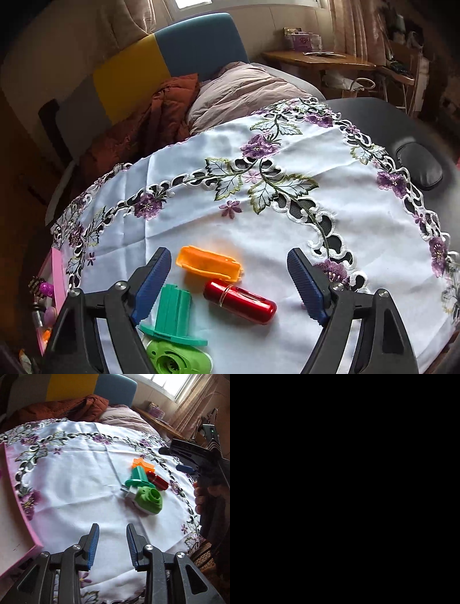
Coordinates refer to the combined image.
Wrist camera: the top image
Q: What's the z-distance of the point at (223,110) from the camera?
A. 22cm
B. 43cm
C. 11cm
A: B
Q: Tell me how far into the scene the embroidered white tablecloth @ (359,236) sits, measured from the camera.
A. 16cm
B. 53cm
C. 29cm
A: A
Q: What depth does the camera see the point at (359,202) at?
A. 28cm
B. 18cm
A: B
